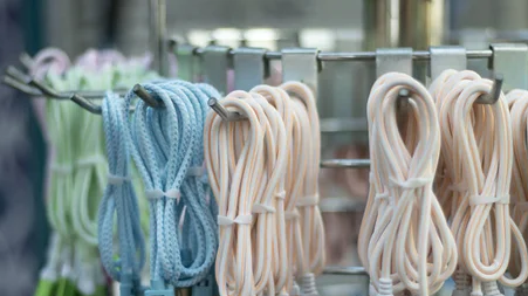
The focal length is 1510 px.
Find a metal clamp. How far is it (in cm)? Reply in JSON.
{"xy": [511, 64], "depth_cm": 84.8}
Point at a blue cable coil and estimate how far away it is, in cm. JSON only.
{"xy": [175, 188], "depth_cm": 82.3}
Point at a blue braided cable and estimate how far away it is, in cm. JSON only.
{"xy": [120, 200], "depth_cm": 86.9}
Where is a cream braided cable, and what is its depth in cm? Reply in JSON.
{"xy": [405, 218], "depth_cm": 78.2}
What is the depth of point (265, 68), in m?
0.896
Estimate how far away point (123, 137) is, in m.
0.850
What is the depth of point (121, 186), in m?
0.865
